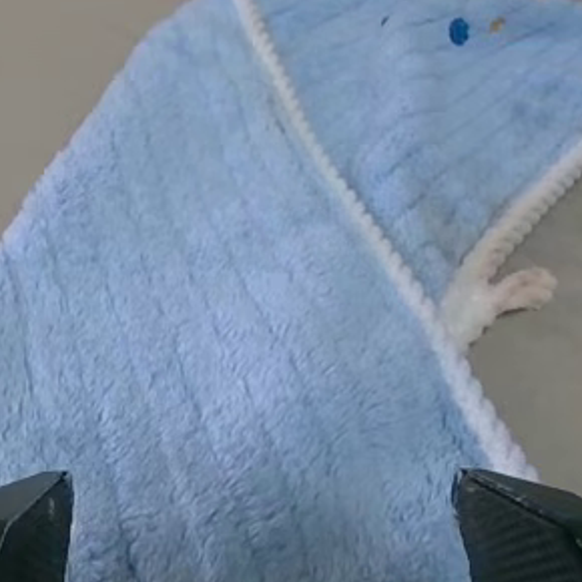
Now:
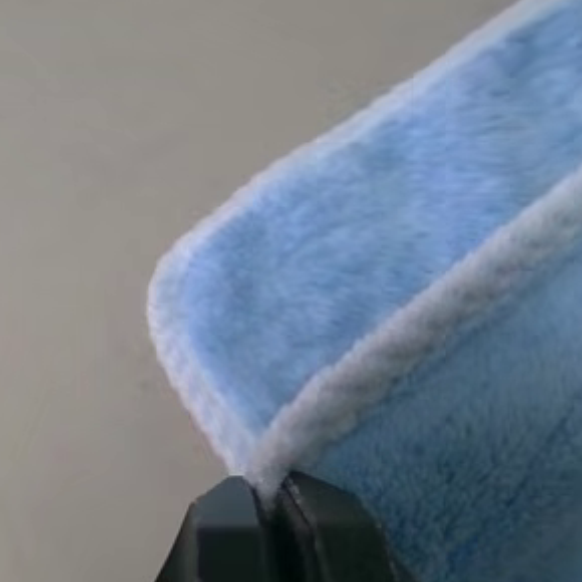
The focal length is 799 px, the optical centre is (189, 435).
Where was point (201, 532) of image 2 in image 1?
on the gripper
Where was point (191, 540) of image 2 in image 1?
on the gripper
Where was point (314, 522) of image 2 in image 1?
on the gripper
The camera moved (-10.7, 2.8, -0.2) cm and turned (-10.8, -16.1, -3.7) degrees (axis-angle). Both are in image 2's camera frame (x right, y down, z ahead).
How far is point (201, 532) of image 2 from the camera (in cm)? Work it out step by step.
Match in image 1: it moves with the camera, so can't triangulate
Depth ≈ 7.7 cm
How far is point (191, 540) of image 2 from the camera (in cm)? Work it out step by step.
Match in image 1: it moves with the camera, so can't triangulate
Depth ≈ 7.6 cm
